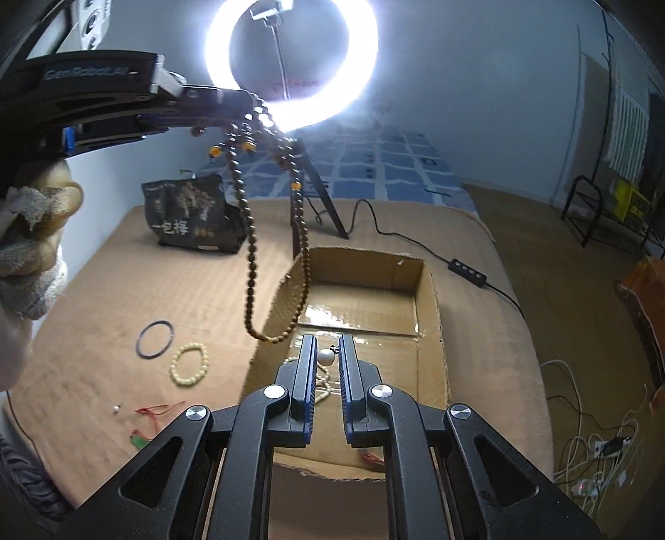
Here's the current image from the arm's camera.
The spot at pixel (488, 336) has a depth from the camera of 0.292 m.
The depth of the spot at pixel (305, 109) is 0.291 m.
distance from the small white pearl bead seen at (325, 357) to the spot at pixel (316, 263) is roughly 0.234 m
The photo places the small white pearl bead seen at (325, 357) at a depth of 0.124 m.
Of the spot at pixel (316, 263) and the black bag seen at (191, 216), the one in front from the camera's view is the spot at pixel (316, 263).
